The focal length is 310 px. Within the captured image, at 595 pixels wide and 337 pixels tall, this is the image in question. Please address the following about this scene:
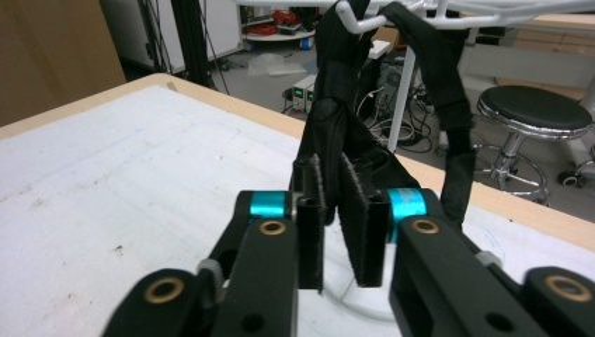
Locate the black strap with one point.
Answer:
(344, 132)

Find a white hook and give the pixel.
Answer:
(355, 23)

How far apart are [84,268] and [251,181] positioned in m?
0.17

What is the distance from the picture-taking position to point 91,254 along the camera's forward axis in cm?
27.4

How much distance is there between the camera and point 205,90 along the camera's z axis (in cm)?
59.9

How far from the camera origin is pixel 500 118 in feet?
3.14

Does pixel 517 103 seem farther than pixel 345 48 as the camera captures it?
Yes

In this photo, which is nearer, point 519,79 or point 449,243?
point 449,243

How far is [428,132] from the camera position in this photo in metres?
1.65

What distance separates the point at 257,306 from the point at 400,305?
1.57 inches

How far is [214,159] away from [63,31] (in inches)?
65.62

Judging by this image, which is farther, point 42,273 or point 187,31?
point 187,31

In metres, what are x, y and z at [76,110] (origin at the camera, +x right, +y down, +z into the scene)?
(-0.381, -0.100, 0.523)

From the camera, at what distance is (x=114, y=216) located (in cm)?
30.9

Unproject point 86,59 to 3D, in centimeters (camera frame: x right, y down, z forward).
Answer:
(-112.8, -58.1, 162.0)

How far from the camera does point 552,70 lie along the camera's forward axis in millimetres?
1369

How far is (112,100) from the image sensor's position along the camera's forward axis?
1.712ft

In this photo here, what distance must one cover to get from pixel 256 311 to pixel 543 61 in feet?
5.91

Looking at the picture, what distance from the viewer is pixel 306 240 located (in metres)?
0.08
